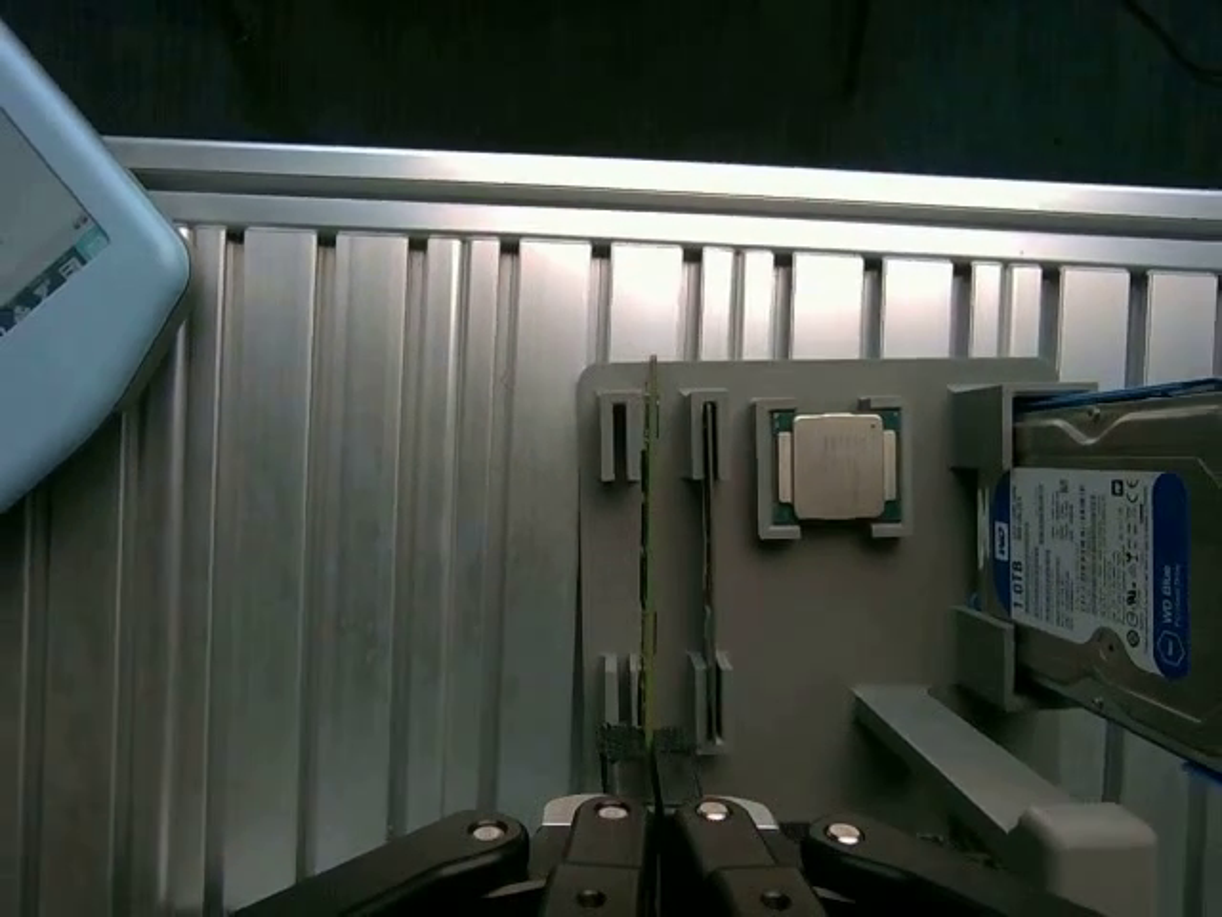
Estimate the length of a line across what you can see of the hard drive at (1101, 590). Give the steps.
Physical size ≈ 10.4 cm
Edge pixels: (1101, 394), (1101, 713)
Size in the image = 713 - 394 = 319 px
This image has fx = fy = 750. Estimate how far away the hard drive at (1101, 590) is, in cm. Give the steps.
Distance = focal length · physical size / size in the image = 750 · 10.4 / 319 = 24.5 cm
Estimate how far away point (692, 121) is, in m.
1.176
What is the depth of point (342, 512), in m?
0.326
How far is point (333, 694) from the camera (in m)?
0.326
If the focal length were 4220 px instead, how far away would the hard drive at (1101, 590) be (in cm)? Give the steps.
Distance = focal length · physical size / size in the image = 4220 · 10.4 / 319 = 137.6 cm
